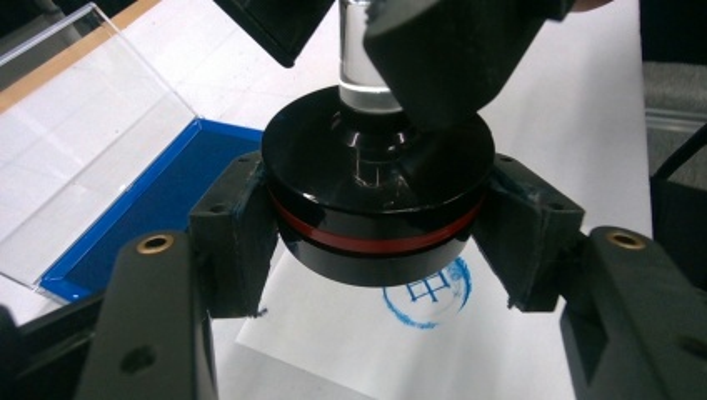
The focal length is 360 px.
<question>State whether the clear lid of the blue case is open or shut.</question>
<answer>The clear lid is open.</answer>
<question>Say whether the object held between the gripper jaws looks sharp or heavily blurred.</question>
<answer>Fairly sharp</answer>
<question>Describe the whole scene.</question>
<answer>Dark gripper jaws hold a round, glossy black stamp-like object with a red band and a clear handle above a white surface. Beneath it is white paper with a blue circular ink mark, and a blue pad in a case with a clear lid sits to the left.</answer>
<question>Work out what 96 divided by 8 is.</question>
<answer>12</answer>
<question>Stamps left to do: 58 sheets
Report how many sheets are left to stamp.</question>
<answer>There are 58 sheets left to stamp.</answer>
<question>Quick sanity check: the small paper slip at (334, 332) more than 0.1 meters out from the camera? Reply YES or NO.</question>
<answer>YES</answer>
